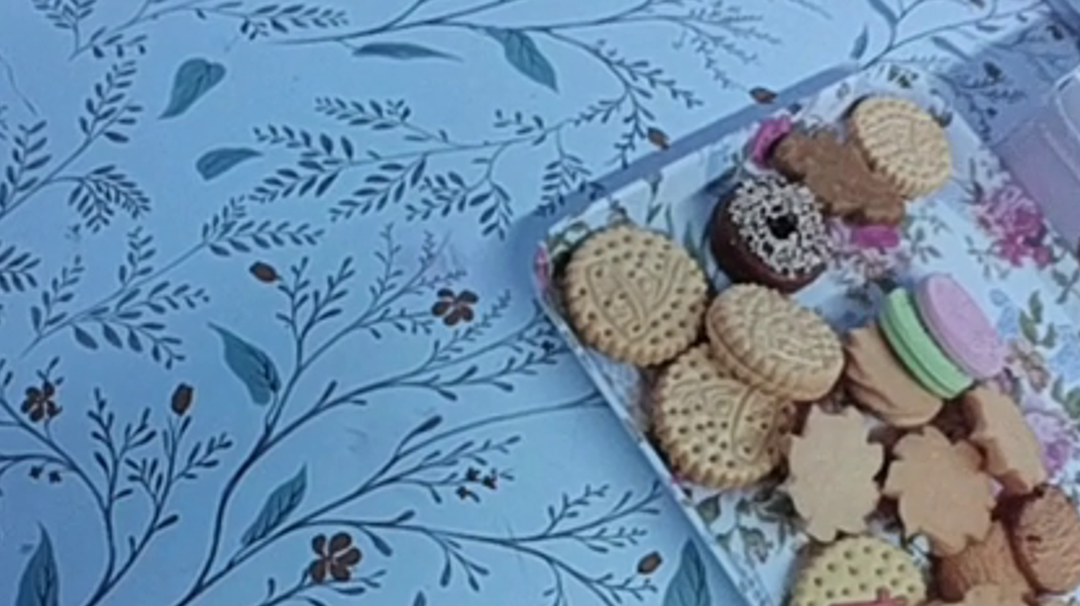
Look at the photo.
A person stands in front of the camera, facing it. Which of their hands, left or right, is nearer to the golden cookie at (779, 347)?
left

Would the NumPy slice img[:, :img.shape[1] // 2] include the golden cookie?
no

